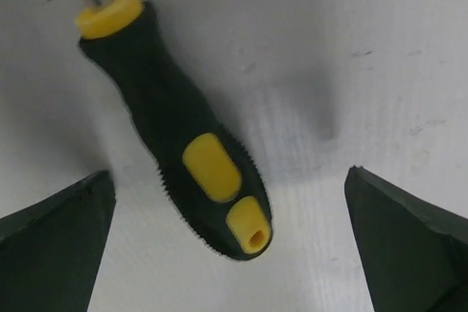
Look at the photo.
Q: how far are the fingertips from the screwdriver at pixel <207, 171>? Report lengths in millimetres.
23 mm
